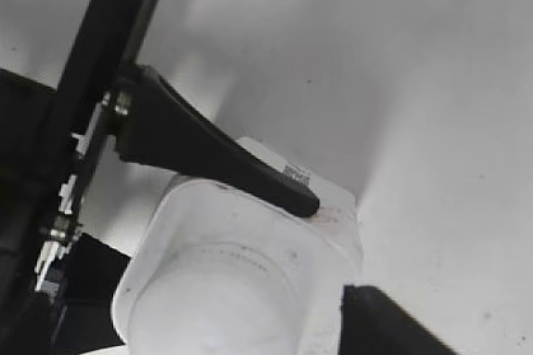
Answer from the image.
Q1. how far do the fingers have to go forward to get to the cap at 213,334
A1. 1.4 cm

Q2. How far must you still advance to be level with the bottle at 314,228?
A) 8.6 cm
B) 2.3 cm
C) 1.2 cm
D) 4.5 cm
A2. D

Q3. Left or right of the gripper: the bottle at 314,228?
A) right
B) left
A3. A

